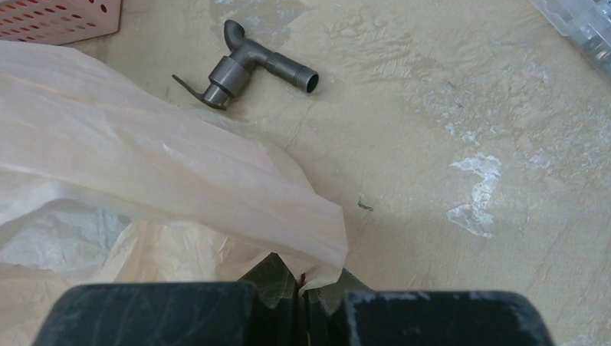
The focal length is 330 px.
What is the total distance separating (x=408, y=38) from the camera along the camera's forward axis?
0.270 m

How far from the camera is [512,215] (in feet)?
0.752

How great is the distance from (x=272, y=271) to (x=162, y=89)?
1.002ft

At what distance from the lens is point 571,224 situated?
0.218 metres

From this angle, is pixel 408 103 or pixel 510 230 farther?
pixel 408 103

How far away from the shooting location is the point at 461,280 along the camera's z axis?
0.233 metres

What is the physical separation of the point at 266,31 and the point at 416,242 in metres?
0.228

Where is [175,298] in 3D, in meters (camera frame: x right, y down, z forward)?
(-0.013, 0.012, 0.032)

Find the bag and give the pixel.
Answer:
[128, 159]

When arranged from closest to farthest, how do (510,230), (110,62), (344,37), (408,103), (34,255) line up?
(34,255)
(510,230)
(408,103)
(344,37)
(110,62)

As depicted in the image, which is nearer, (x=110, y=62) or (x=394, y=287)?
(x=394, y=287)

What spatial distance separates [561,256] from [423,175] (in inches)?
4.05

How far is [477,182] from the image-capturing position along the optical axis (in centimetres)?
23.9

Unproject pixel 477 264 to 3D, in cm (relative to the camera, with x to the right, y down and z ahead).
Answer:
(12.1, 6.4, 23.2)

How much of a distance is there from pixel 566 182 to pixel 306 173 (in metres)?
0.185

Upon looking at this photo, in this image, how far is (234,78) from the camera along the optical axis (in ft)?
0.947

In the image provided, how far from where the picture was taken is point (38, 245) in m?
0.145

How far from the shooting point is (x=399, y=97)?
266 millimetres
